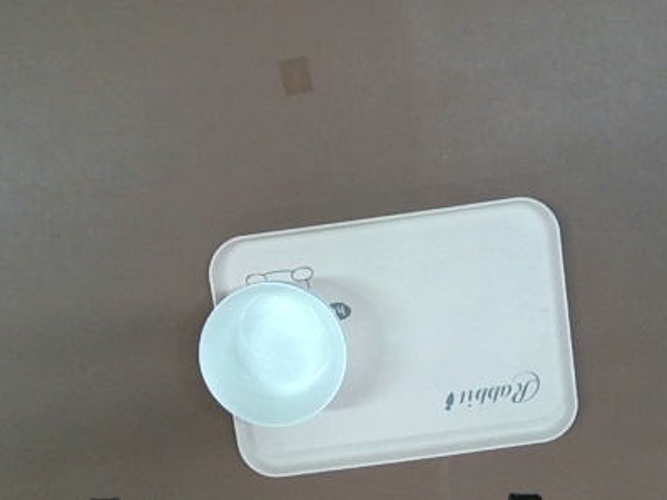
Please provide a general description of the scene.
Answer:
The photo looks down on a plain brownish surface holding a pale rectangular tray with rounded corners and dark printed designs. A round, whitish bowl with a slight blue tint rests over the left side of the tray, covering part of the printing. A small tan patch is visible on the surface beyond the tray.
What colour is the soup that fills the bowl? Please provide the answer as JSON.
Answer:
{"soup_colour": null, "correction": "The bowl does not contain soup; it appears to be empty."}
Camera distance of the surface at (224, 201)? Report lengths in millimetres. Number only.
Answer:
573
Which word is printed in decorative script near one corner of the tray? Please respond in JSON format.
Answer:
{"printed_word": "Rabbit"}
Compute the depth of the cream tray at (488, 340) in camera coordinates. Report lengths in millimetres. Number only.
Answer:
570
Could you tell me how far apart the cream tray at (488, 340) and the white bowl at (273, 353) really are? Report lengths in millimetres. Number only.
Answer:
191
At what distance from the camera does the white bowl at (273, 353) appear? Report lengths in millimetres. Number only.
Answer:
564
